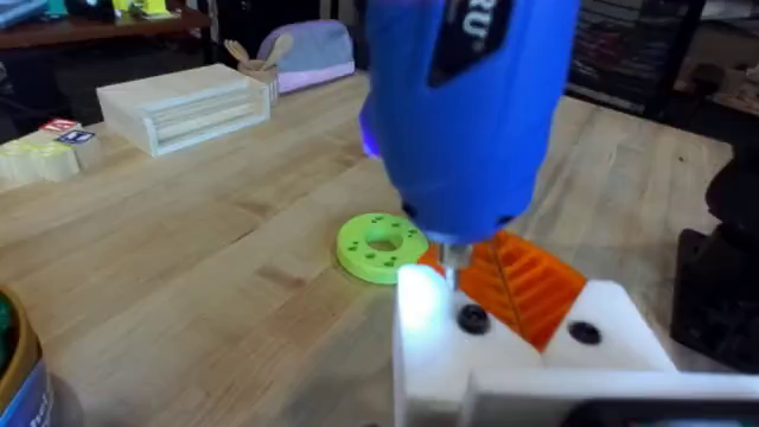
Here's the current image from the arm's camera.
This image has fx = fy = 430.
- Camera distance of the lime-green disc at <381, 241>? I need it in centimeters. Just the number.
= 44.2
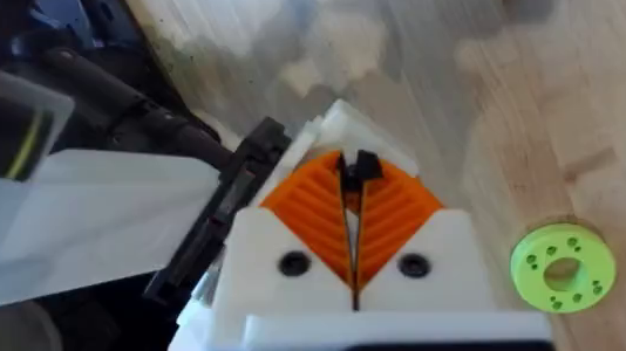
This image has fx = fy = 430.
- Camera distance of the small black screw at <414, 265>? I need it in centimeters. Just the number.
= 13.1
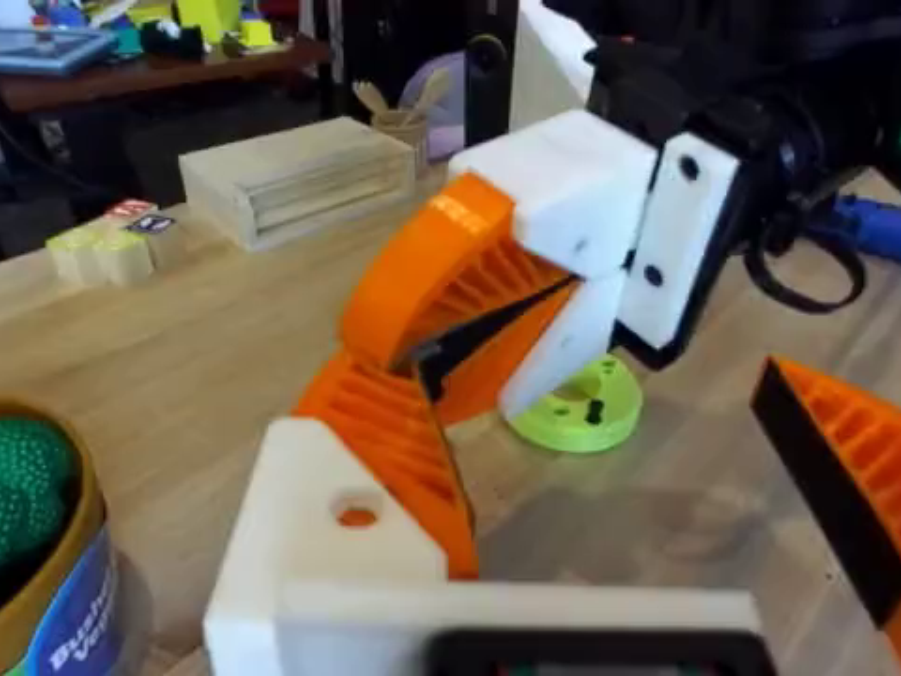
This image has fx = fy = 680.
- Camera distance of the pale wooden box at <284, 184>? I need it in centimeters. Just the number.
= 60.7
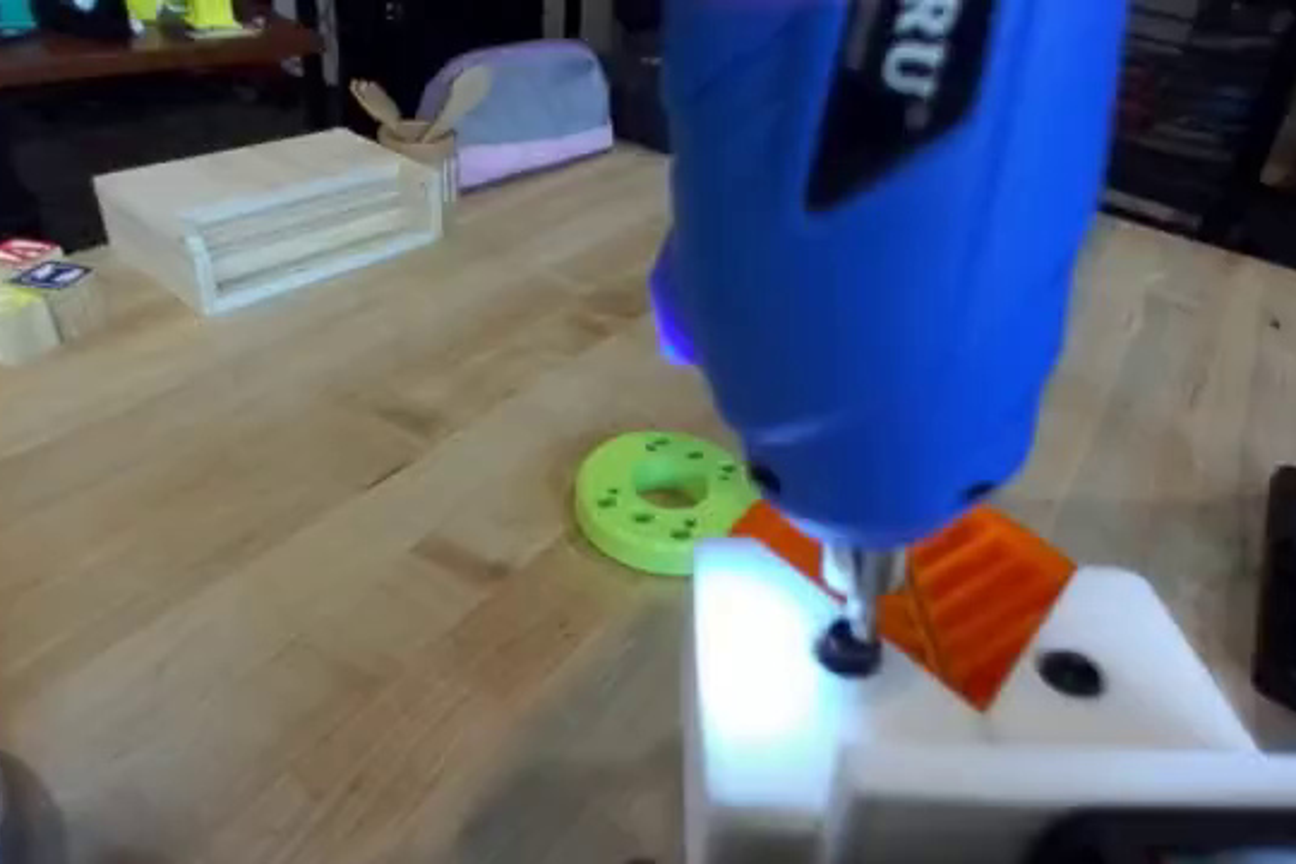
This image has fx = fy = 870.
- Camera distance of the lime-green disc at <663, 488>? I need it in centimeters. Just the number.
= 44.2
